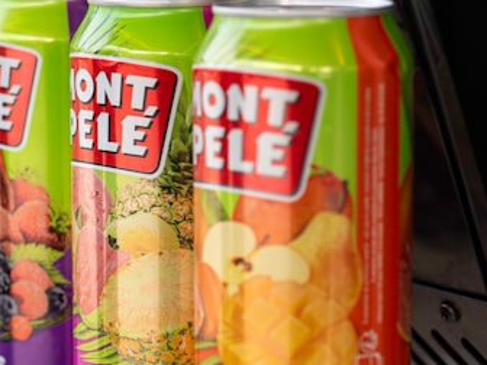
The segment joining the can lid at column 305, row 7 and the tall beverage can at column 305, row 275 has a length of 3.3 inches.
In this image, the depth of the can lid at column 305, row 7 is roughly 30.1 inches.
